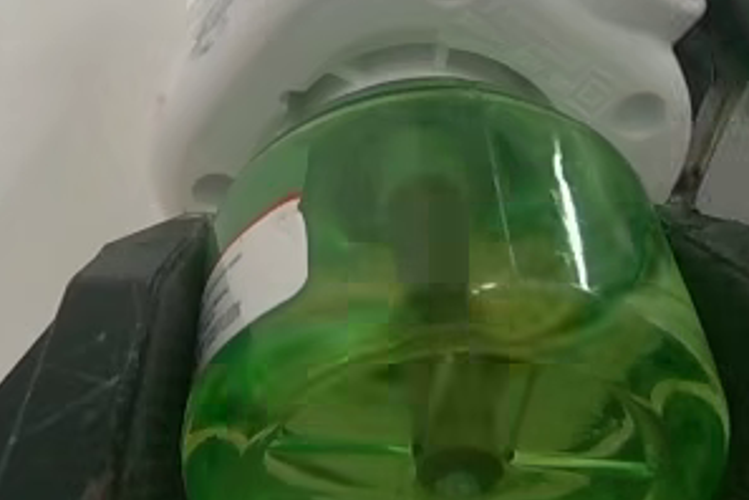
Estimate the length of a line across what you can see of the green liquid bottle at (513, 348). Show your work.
Physical size: about 3.7 cm
Edge pixels: (200, 348), (707, 348)
Apparent size = 707 - 200 = 507 px
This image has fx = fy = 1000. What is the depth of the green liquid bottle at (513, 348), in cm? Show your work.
Depth = focal length * physical size / apparent size = 1000 * 3.7 / 507 = 7.3 cm
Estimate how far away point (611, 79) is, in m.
0.09
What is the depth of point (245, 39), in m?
0.10
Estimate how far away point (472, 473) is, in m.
0.07
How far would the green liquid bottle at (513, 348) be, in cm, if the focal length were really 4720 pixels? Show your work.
Depth = focal length * physical size / apparent size = 4720 * 3.7 / 507 = 34.4 cm
